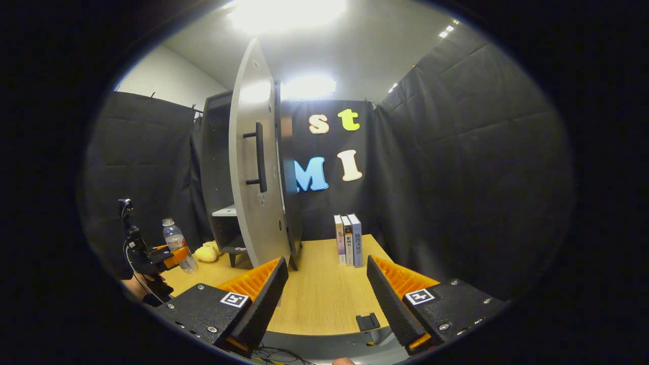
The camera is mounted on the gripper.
Q1. I'd like the distance from the camera to the point at (216, 186).
A1. approx. 69.4 cm

Q2. Please report the distance between the lens and the point at (273, 217).
A2. approx. 44.1 cm

Q3. Please tell me whether the point at (324, 132) or the point at (349, 251) is farther from the camera.
A3. the point at (324, 132)

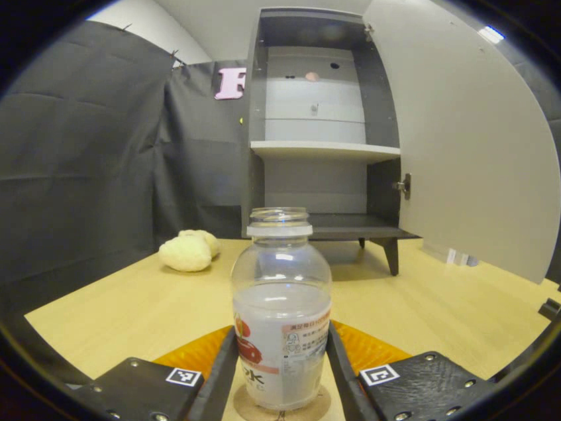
Q4. I'd like the distance from the camera to the point at (97, 174).
A4. approx. 64.5 cm

Q5. Please report the distance between the lens and the point at (375, 104).
A5. approx. 53.2 cm

Q6. Please tell me whether the point at (324, 138) or the point at (337, 300) is farther from the camera.
A6. the point at (324, 138)

